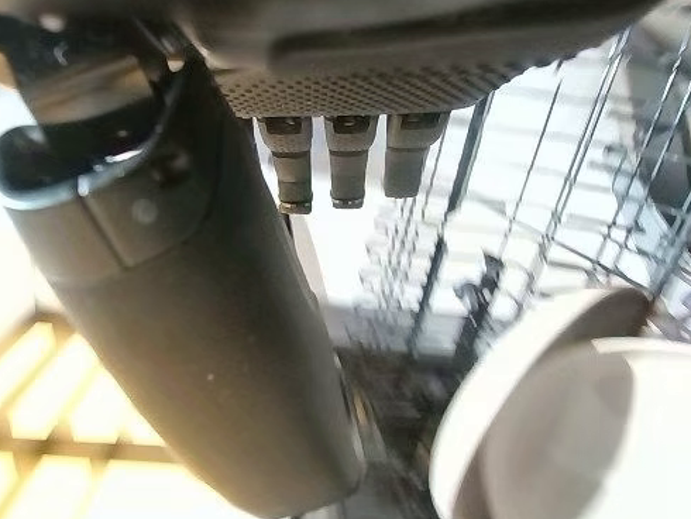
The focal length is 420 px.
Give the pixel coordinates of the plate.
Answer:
[588, 452]

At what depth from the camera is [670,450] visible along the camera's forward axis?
0.288 meters

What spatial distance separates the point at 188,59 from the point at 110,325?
3.8cm

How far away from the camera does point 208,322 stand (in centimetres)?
6.1

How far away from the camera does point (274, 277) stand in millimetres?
67

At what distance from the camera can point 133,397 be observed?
2.76 inches

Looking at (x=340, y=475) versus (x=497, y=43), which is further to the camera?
(x=340, y=475)

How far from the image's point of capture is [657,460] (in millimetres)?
291

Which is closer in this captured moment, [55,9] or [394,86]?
[55,9]

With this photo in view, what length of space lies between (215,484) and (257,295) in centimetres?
4.9

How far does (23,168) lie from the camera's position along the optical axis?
50mm

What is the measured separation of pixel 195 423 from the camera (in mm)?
72

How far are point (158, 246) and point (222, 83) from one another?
3.2cm

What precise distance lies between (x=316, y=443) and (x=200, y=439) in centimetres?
2.4

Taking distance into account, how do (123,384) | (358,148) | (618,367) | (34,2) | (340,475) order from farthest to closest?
(618,367), (358,148), (340,475), (123,384), (34,2)

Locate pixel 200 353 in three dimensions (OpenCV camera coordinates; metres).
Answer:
(-0.022, 0.014, 0.063)

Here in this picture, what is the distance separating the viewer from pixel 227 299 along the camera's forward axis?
0.061 meters

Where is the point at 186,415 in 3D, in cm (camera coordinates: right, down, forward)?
(-2.7, 2.7, 7.1)
